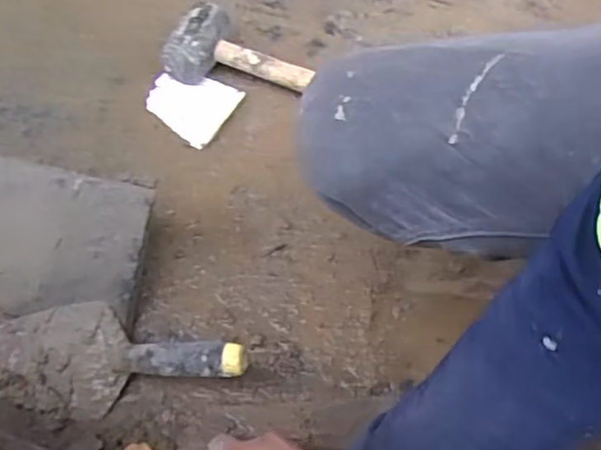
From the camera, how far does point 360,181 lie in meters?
0.395

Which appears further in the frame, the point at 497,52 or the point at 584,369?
the point at 497,52

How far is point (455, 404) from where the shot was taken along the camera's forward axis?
0.376 meters

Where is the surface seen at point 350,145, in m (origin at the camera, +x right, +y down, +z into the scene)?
(0.030, -0.048, 0.387)

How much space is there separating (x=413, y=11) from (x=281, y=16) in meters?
0.181

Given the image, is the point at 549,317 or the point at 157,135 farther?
the point at 157,135

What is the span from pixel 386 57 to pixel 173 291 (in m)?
0.391

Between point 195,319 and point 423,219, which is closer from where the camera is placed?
point 423,219

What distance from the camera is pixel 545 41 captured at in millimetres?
401

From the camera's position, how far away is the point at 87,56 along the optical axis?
2.776ft

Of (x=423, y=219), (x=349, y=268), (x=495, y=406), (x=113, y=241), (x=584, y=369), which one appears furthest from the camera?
(x=349, y=268)

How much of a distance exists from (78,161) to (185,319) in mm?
243

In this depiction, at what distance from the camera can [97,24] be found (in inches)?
34.57

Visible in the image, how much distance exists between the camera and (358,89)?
0.390 metres

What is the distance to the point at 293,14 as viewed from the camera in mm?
883

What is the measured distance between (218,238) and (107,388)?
19.5 cm

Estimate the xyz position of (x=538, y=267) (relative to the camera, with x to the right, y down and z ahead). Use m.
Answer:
(0.127, 0.023, 0.346)

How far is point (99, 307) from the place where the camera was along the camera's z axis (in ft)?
2.121

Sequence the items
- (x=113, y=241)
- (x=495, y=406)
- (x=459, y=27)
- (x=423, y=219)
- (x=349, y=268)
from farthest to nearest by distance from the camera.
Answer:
(x=459, y=27) → (x=349, y=268) → (x=113, y=241) → (x=423, y=219) → (x=495, y=406)

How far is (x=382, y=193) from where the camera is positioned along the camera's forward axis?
39.6cm

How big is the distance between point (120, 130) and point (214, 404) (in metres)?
0.359

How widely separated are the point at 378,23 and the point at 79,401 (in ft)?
1.980

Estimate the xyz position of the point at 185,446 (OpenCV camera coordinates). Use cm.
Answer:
(-10.9, 21.0, 61.7)
